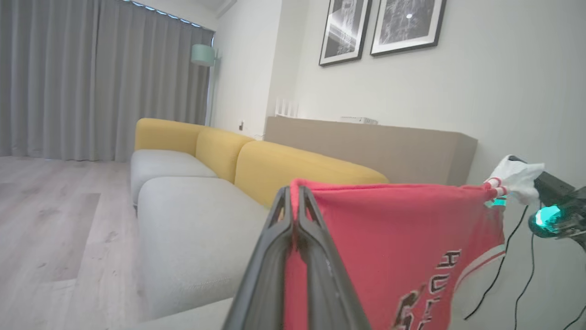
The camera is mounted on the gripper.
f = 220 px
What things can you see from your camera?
A sofa, a shirt, curtains, a lamp, framed pictures, gripper jaws and cables.

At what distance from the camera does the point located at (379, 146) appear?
1.1 metres.

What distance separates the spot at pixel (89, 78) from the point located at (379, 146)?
3.5 metres.

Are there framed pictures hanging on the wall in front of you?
Yes, there are.

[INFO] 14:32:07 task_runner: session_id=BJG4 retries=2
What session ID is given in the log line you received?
The session ID is BJG4.

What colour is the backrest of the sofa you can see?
The backrest of the sofa is yellow.

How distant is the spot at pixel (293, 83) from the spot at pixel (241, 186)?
1.1 metres.

